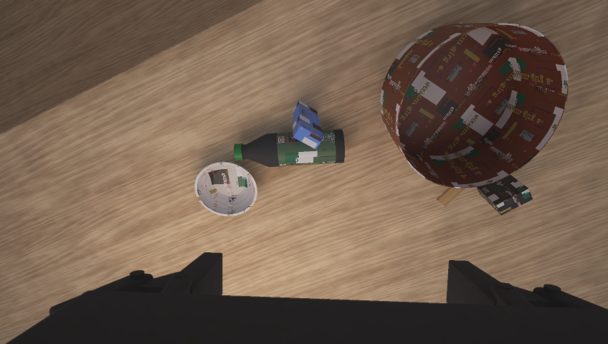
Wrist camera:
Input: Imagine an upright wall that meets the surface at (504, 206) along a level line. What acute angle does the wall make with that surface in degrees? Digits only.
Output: 89
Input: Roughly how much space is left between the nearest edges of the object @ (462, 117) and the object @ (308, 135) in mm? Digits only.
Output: 108
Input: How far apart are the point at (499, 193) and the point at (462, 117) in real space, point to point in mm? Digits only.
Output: 157
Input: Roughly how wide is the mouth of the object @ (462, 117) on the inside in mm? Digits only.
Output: 236
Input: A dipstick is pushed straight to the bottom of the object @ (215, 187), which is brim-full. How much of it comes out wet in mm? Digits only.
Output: 32
